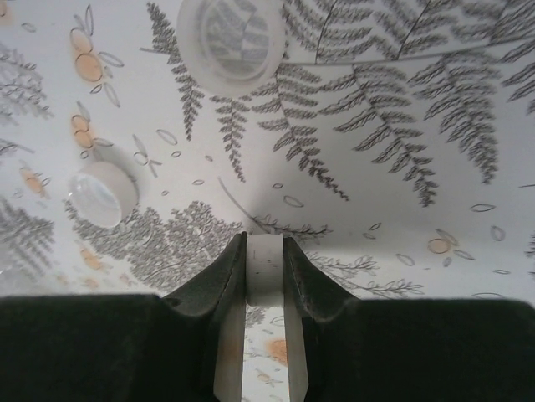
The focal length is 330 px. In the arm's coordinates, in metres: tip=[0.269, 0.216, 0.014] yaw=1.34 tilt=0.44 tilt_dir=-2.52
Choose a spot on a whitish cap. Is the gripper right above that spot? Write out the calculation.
Whitish cap: pixel (266, 271)
Spot straight below the gripper: (267, 237)
Error right in the picture ≈ 0.007 m
Error up in the picture ≈ 0.004 m
Picture right, in the arm's axes = (cos(yaw), sin(yaw)) = (cos(1.34), sin(1.34)) = (0.229, 0.973)
Picture up, in the arm's axes = (-sin(yaw), cos(yaw)) = (-0.973, 0.229)
Move = error right × picture right + error up × picture up = 0.007 × (0.229, 0.973) + 0.004 × (-0.973, 0.229) = (-0.002, 0.008) m
Goal = tip + move = (0.269, 0.216) + (-0.002, 0.008) = (0.267, 0.224) m
Distance to move = √((-0.002)² + 0.008²) = 0.008 m
Lined up (within 0.02 m)? 0.008 < 0.02, so yes
